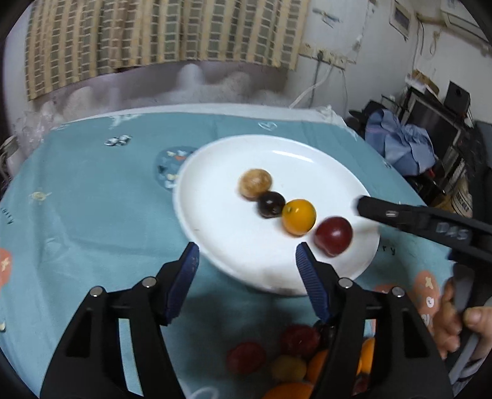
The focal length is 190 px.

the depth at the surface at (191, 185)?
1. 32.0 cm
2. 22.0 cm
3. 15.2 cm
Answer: 2.
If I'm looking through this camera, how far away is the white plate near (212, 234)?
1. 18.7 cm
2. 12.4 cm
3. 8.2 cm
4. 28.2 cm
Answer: 1.
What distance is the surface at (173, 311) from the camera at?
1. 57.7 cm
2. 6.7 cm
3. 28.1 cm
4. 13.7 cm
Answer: 2.
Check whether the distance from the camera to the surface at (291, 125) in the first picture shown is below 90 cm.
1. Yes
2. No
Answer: 1.
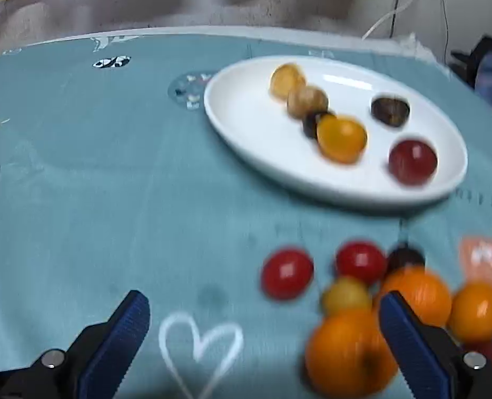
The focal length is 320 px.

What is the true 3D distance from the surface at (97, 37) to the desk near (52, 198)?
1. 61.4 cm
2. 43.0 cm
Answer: 2.
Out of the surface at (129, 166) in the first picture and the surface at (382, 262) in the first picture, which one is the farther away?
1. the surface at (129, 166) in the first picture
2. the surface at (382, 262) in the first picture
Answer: 1.
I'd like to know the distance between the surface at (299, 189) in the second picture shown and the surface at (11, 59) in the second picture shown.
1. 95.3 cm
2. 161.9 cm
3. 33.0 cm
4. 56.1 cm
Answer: 4.
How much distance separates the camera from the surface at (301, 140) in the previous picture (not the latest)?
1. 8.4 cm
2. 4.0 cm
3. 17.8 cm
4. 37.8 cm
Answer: 4.
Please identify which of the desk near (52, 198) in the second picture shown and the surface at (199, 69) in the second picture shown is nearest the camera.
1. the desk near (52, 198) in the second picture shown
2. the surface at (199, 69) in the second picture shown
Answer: 1.
